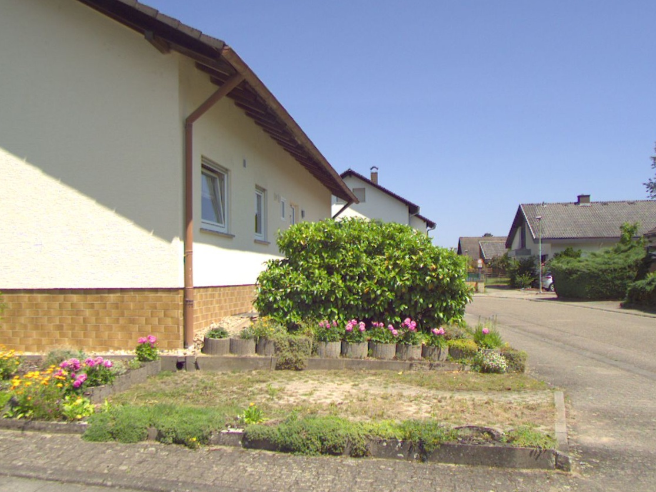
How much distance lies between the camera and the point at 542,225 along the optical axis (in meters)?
48.0

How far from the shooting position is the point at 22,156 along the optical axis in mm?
8707

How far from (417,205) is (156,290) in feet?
128

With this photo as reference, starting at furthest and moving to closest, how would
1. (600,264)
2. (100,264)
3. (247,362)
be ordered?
(600,264) > (100,264) > (247,362)

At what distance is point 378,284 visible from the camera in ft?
28.8

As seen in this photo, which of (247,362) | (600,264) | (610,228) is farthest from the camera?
(610,228)

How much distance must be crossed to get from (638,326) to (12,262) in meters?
14.8

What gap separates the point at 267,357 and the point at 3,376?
10.7ft

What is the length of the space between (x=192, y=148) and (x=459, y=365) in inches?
192

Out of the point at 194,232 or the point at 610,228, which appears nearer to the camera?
the point at 194,232

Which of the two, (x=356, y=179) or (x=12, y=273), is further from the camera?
(x=356, y=179)

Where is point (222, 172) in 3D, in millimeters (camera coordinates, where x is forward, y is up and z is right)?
(10533, 1272, -1932)

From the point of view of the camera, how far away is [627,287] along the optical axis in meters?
29.0

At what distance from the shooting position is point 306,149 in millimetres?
13814

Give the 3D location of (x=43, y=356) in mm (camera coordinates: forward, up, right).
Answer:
(7506, -1408, -3781)

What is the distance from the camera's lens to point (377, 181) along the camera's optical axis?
165 feet

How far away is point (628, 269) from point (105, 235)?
89.1 ft

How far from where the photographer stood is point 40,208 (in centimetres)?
862

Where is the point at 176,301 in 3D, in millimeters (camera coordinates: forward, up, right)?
(8210, -756, -2177)

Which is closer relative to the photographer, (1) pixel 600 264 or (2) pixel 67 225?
(2) pixel 67 225

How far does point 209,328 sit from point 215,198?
98.1 inches

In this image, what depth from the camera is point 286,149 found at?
48.5 feet

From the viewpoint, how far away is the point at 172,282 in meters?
8.21
